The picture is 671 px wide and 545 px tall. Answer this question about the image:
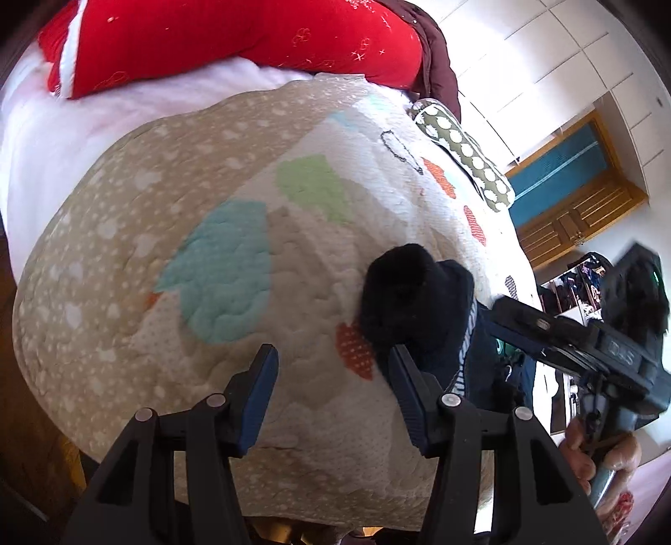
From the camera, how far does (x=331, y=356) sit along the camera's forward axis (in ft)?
0.52

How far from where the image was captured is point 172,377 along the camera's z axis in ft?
0.34

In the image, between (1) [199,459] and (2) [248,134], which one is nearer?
(1) [199,459]

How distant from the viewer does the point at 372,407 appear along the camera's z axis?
0.536 ft

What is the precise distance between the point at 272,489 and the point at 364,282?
168 millimetres

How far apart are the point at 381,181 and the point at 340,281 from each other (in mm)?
173

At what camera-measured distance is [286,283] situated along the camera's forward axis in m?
0.16

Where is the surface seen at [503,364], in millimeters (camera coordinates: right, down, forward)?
(224, 109, 275)

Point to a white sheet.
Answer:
[55, 138]

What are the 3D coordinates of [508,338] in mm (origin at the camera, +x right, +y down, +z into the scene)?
(153, 49, 185)

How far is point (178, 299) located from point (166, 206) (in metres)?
0.06

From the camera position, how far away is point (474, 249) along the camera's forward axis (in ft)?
1.32

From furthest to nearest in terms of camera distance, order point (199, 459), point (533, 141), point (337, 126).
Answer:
point (533, 141) → point (337, 126) → point (199, 459)

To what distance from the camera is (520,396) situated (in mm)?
240

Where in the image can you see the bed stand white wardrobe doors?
(557, 63)

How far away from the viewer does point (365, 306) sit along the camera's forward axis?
0.18m

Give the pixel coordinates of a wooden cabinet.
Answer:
(578, 214)

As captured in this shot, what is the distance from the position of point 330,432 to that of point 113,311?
0.463 feet

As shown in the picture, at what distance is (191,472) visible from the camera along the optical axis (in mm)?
44

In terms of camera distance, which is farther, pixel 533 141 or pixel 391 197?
pixel 533 141
